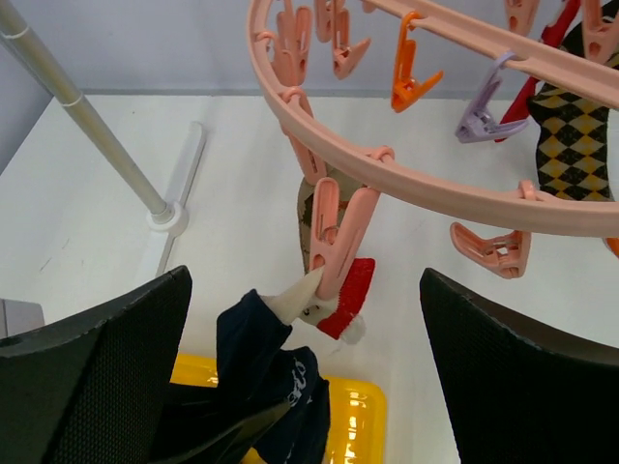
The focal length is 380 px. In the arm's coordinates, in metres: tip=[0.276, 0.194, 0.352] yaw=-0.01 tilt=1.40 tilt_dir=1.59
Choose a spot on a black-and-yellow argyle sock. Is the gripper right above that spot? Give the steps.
Black-and-yellow argyle sock: at (572, 135)
Where the gripper would land: (354, 384)
Gap right in the picture ≈ 0.251 m
Gap up in the picture ≈ 0.233 m
Picture right, in the arm's axes = (cos(yaw), sin(yaw)) = (cos(-0.01), sin(-0.01)) = (1.000, -0.010)
Picture up, in the arm's axes = (-sin(yaw), cos(yaw)) = (0.010, 1.000)
Move = gap right * picture right + gap up * picture up = 0.251 * (1.000, -0.010) + 0.233 * (0.010, 1.000) = (0.253, 0.230) m
New position = tip + move = (0.276, 0.194) + (0.253, 0.230) = (0.529, 0.424) m
Distance to move = sqrt(0.253^2 + 0.230^2) = 0.342 m
Lined up (within 0.02 m)? 0.342 >= 0.02, so no
